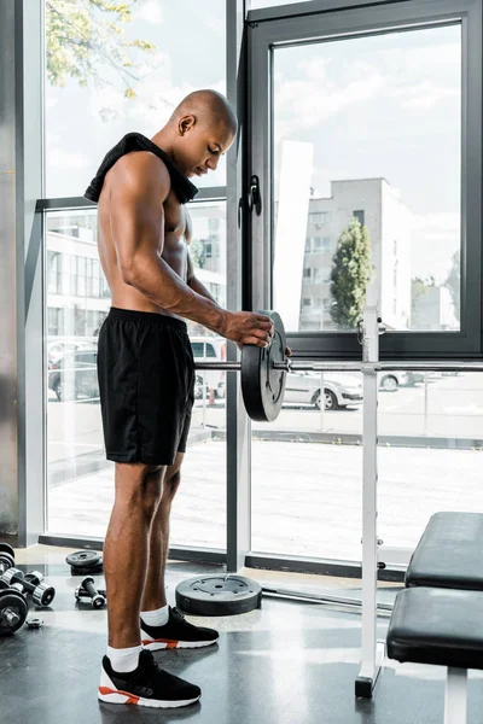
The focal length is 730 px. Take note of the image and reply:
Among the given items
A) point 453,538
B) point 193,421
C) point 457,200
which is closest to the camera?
point 453,538

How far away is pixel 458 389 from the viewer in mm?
2619

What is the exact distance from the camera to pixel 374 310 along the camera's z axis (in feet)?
6.34

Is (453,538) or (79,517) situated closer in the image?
(453,538)

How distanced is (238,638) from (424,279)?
1.36 metres

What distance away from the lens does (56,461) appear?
10.7ft

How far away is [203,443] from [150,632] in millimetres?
999

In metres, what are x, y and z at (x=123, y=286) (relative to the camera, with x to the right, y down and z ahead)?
(-0.30, -0.19, 1.85)

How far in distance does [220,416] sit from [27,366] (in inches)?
34.2

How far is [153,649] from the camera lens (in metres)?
2.09

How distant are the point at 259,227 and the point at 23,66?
4.10ft

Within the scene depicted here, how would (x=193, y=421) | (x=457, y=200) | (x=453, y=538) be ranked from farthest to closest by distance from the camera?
(x=193, y=421) → (x=457, y=200) → (x=453, y=538)

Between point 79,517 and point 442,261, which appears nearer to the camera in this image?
point 442,261

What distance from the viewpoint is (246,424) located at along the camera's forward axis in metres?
2.89

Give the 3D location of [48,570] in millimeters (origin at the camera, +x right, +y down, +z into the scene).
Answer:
(-745, 806, 2838)

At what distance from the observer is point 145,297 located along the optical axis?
1.82 metres

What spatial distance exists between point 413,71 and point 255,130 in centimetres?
61

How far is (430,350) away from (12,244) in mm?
1842

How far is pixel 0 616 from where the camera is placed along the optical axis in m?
2.16

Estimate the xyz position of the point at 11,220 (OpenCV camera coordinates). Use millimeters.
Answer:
(-1002, -618, 3195)

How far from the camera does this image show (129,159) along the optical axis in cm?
177

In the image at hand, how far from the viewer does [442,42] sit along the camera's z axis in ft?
8.38

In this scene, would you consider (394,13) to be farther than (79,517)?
No
